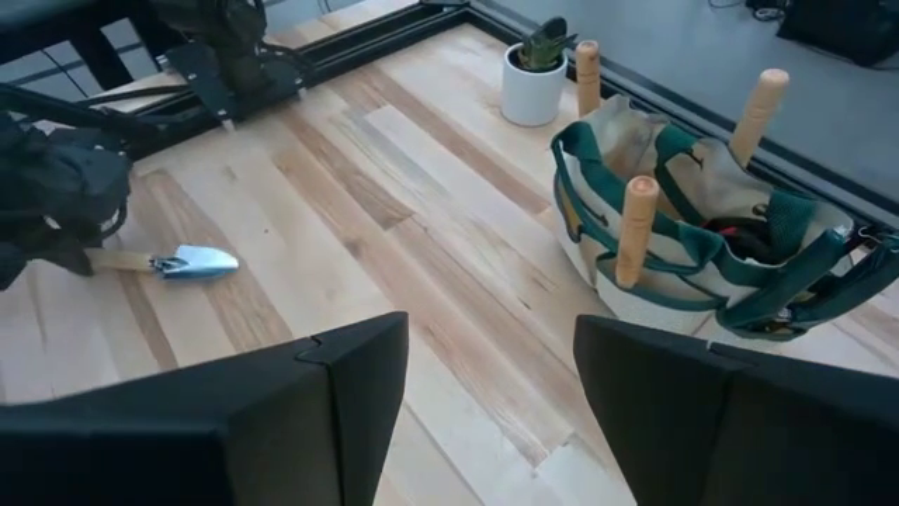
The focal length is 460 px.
1. Does the green plant at (544, 44) measure more than 80 millimeters in width? (Y/N)
N
2. Is the bag at (763, 301) a place that the green plant at (544, 44) reaches by moving closer to the camera or farther from the camera?
Closer
3. The bag at (763, 301) doesn't move. Which way, right or left, does the green plant at (544, 44) need to travel in the image to reach it?
Right
4. the spot where the bag at (763, 301) is: what camera-relative move (left/right, up/down, forward/back) gets the wooden handle at (766, 96) there? Use millimeters. Roughly is fine.
Left 12 millimeters, down 127 millimeters, back 15 millimeters
5. Which way, up or down in the image, would the bag at (763, 301) have to slide to end up at the green plant at (544, 44)?
Up
